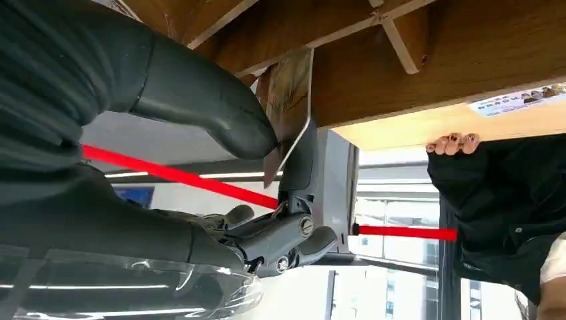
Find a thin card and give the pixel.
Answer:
[290, 100]

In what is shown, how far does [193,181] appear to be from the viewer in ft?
3.010

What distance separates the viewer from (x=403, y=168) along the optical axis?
3.352 metres

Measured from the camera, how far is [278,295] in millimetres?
3090
